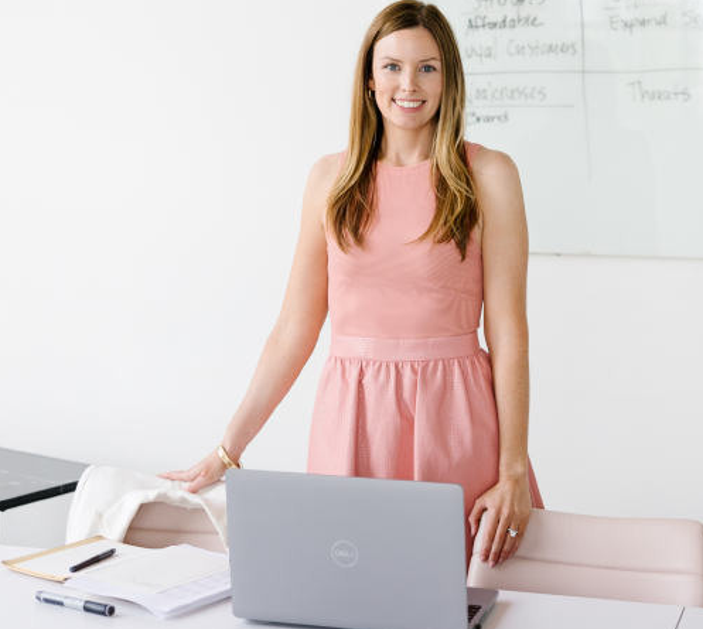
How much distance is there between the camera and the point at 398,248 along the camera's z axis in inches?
69.2

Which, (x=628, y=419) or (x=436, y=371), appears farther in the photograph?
(x=628, y=419)

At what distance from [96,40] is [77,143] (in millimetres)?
327

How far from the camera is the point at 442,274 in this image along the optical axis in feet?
5.71

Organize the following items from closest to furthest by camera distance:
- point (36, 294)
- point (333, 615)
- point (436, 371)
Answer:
point (333, 615) < point (436, 371) < point (36, 294)

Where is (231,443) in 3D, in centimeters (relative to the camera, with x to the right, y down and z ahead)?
(-22, 24, 184)

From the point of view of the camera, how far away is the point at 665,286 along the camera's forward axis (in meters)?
2.72

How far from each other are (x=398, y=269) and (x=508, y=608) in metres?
0.64

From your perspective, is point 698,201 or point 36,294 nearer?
point 698,201

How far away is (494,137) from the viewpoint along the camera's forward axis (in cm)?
279

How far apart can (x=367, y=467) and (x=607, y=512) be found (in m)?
1.29

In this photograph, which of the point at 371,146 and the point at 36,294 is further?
the point at 36,294

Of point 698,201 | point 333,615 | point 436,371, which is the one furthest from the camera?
point 698,201

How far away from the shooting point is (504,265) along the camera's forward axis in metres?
1.76

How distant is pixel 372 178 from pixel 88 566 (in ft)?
2.75

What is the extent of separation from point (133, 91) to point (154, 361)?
845 millimetres

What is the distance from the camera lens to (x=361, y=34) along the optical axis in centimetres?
283

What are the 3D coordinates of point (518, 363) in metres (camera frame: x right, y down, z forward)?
(0.30, 0.09, 1.76)

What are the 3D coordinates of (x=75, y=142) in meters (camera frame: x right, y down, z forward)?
(-0.87, -0.55, 3.08)

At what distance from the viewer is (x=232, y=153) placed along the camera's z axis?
296cm

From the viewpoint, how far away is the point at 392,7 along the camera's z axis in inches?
69.4

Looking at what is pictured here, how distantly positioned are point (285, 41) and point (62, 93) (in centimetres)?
75

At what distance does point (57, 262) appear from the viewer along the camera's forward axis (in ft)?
10.3
